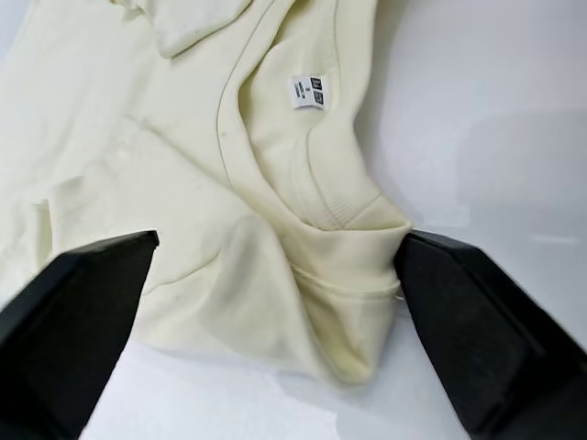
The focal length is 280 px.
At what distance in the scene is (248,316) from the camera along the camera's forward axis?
96 mm

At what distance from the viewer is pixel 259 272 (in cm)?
9.4

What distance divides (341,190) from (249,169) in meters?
0.04

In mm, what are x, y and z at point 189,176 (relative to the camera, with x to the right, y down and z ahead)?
(-47, -26, 128)

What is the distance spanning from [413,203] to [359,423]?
8.2 cm

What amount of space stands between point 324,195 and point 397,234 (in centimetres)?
2.7

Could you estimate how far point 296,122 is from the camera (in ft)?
0.36

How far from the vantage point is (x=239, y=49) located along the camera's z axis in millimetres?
131

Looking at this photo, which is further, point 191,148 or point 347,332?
point 191,148

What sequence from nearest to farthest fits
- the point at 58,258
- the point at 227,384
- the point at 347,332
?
the point at 58,258, the point at 347,332, the point at 227,384

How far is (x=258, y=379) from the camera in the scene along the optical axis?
4.60 inches

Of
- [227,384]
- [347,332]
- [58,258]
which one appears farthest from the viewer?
[227,384]

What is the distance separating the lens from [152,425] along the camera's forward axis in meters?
0.14

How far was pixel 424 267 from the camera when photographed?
0.07 m

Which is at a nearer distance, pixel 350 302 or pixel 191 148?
pixel 350 302

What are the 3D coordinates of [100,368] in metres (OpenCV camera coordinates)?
(-0.048, 0.034, 0.069)

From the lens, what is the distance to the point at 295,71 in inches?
4.36

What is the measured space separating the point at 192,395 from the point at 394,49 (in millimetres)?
184

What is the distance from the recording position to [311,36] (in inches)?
4.36

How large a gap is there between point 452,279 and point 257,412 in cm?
10.2

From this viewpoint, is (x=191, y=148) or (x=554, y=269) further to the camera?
(x=191, y=148)

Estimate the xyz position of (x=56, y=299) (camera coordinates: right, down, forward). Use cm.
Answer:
(-4.7, 1.3, 5.6)

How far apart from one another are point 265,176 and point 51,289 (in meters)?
0.07
